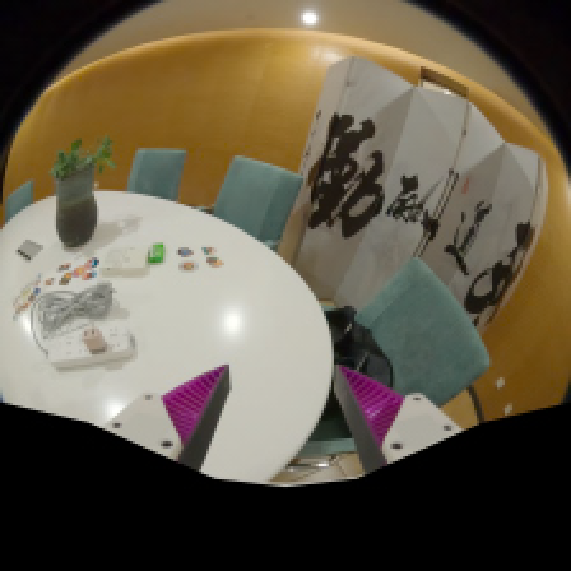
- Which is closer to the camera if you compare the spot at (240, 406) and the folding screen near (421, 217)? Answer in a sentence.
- Of the spot at (240, 406) and the folding screen near (421, 217), the shallower in depth is the spot at (240, 406).
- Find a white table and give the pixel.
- (243, 319)
